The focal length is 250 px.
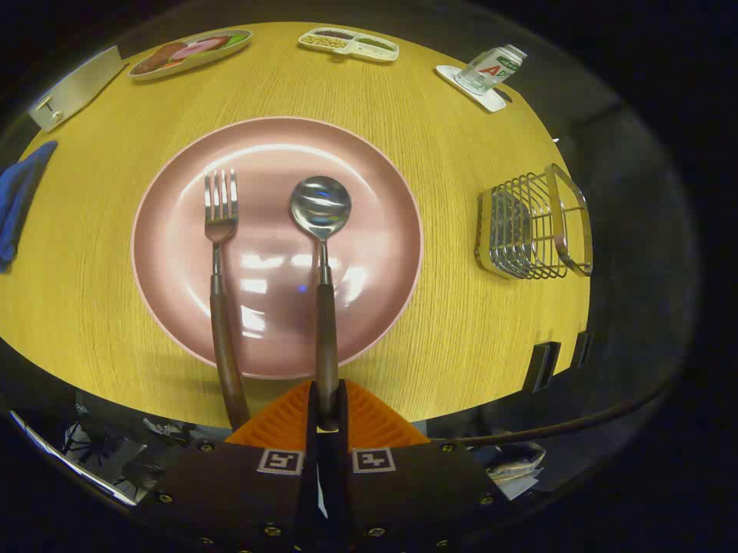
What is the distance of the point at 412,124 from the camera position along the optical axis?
23.6 cm

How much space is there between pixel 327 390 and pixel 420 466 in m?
0.078

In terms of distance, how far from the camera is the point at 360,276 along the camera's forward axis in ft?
0.604

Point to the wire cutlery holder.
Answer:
[536, 224]

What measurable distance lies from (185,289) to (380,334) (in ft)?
0.456

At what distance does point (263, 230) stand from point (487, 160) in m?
0.290

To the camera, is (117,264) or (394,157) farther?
(394,157)

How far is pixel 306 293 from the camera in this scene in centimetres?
17.0

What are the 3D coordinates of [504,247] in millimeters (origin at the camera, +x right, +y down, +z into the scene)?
(130, -32, 215)

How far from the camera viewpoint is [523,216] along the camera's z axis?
20.8 centimetres

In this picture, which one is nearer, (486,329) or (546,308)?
(486,329)

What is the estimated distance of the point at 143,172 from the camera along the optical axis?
13.5 centimetres

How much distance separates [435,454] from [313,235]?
0.161 m

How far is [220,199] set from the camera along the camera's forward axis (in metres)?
0.149

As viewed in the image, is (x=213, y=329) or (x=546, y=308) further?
(x=546, y=308)

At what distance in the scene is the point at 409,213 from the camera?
7.10 inches

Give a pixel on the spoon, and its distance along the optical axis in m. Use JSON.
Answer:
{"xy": [320, 230], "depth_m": 0.169}

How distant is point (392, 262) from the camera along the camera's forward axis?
18.7cm

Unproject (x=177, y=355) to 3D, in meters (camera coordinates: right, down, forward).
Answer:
(-0.141, 0.067, 0.139)

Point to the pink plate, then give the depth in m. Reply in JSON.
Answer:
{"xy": [373, 307], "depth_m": 0.180}
